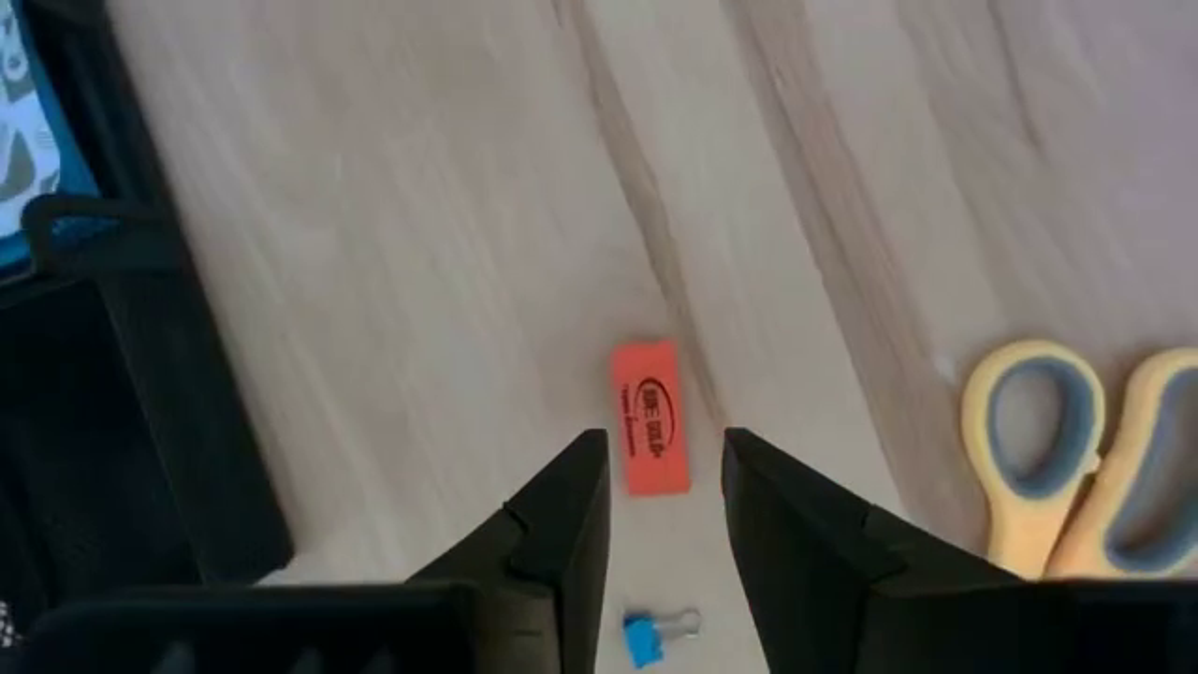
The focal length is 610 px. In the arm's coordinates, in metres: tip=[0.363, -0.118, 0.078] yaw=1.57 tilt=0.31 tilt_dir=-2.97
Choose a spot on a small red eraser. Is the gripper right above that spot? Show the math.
Small red eraser: at (652, 444)
Going straight down, the gripper lands at: (652, 393)
Gap right in the picture ≈ 0.000 m
Gap up in the picture ≈ -0.015 m
Picture right, in the arm's axes = (cos(yaw), sin(yaw)) = (cos(1.57), sin(1.57)) = (0.001, 1.000)
Picture up, in the arm's axes = (-sin(yaw), cos(yaw)) = (-1.000, 0.001)
Move = gap right × picture right + gap up × picture up = 0.000 × (0.001, 1.000) + (-0.015) × (-1.000, 0.001) = (0.015, 0.000) m
Goal = tip + move = (0.363, -0.118) + (0.015, 0.000) = (0.378, -0.118) m
Distance to move = √(0.015² + 0.000²) = 0.015 m
Lined up (within 0.02 m)? 0.015 < 0.02, so yes
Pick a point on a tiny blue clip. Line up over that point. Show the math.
Tiny blue clip: at (652, 635)
Going straight down, the gripper lands at: (652, 393)
Gap right in the picture ≈ -0.001 m
Gap up in the picture ≈ -0.080 m
Picture right, in the arm's axes = (cos(yaw), sin(yaw)) = (cos(1.57), sin(1.57)) = (0.001, 1.000)
Picture up, in the arm's axes = (-sin(yaw), cos(yaw)) = (-1.000, 0.001)
Move = gap right × picture right + gap up × picture up = -0.001 × (0.001, 1.000) + (-0.080) × (-1.000, 0.001) = (0.080, -0.001) m
Goal = tip + move = (0.363, -0.118) + (0.080, -0.001) = (0.443, -0.119) m
Distance to move = √(0.080² + (-0.001)²) = 0.080 m
Lined up already (within 0.02 m)? 0.080 ≥ 0.02, so no
